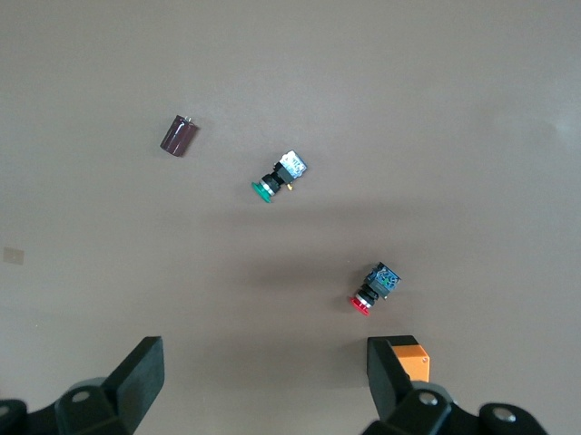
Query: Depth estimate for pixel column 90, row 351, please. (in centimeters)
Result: roughly 56.0 centimeters
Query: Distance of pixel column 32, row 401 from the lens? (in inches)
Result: roughly 22.5 inches
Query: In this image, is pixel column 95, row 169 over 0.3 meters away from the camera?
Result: yes
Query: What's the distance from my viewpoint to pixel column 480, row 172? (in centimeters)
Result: roughly 52.3 centimeters
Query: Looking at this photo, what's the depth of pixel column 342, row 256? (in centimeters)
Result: roughly 54.1 centimeters
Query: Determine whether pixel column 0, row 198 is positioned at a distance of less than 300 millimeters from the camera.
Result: no
